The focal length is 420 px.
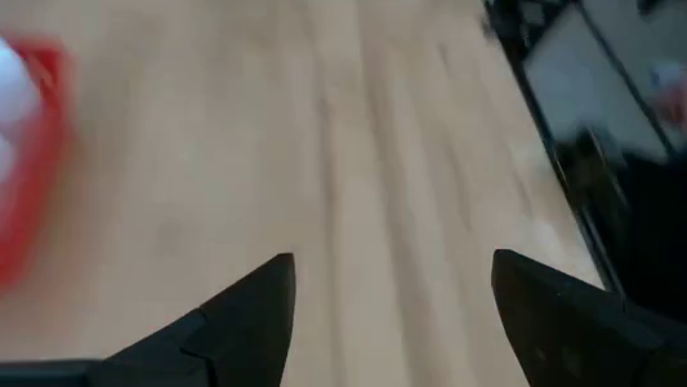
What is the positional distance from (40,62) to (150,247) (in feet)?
0.43

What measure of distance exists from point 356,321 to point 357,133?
16.2 cm

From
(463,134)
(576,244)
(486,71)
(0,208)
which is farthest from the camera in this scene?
(486,71)

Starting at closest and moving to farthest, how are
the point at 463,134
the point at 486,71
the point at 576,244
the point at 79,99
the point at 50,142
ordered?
the point at 50,142, the point at 79,99, the point at 576,244, the point at 463,134, the point at 486,71

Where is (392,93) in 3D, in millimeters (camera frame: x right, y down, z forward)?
(47, -96, 402)

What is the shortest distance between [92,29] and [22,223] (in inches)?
7.62

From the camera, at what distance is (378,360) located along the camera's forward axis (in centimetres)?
25.9

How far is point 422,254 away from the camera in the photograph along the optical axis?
0.31 metres

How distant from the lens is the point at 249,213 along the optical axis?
291 millimetres

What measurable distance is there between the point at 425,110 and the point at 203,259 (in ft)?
0.81

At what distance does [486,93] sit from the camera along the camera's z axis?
0.44 metres

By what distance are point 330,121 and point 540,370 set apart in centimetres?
29.6

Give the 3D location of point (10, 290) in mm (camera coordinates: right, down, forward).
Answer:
(-181, 53, 230)

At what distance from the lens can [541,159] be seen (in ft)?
1.32

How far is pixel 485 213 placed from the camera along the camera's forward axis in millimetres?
346

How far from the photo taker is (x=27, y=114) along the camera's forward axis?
9.27 inches

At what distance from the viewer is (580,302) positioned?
7.2 centimetres

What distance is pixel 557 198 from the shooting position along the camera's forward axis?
37.8 cm

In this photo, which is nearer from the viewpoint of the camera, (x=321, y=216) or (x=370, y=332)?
(x=370, y=332)

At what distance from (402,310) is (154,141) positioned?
0.21 metres

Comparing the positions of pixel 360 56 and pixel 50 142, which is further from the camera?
pixel 360 56

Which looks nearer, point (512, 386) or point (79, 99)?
point (512, 386)

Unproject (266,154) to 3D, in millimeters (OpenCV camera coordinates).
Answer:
(-59, -30, 323)
